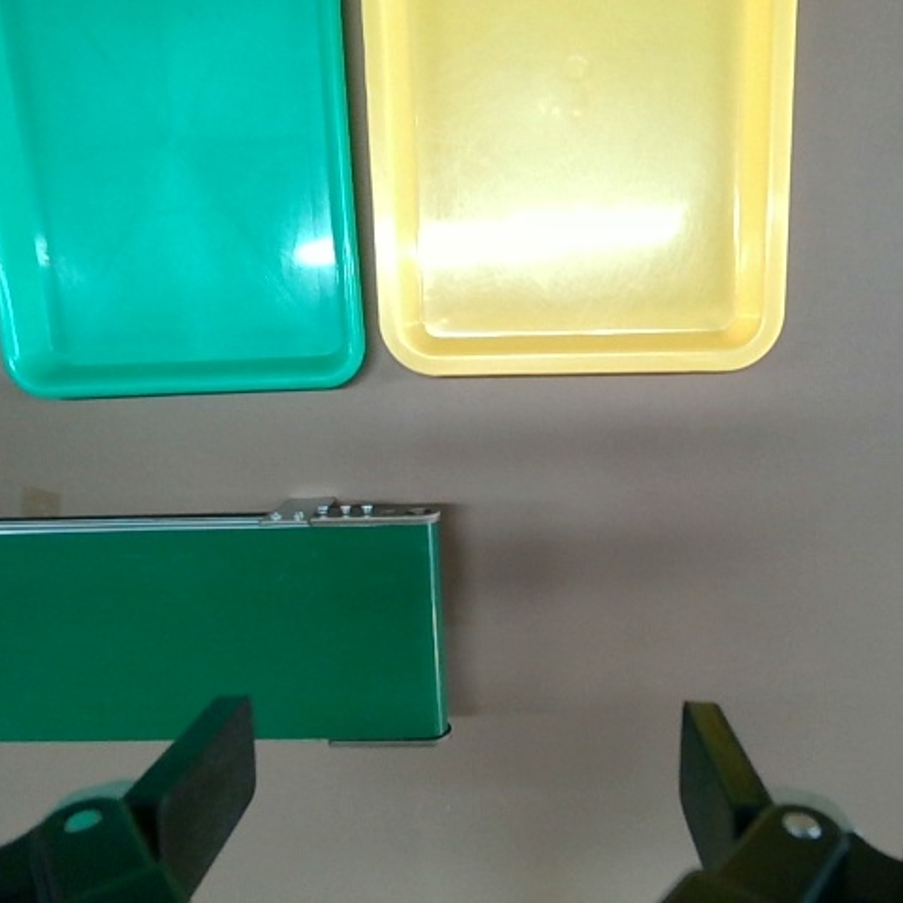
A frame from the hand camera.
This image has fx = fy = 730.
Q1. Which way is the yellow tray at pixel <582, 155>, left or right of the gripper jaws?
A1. right

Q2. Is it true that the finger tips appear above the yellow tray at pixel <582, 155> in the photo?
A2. no

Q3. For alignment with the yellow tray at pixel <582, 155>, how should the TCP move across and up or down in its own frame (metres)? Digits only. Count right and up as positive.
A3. [0.054, 0.220]

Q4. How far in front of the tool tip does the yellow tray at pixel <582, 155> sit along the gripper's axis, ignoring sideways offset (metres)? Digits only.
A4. 0.345

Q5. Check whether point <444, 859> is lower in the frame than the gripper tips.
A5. yes

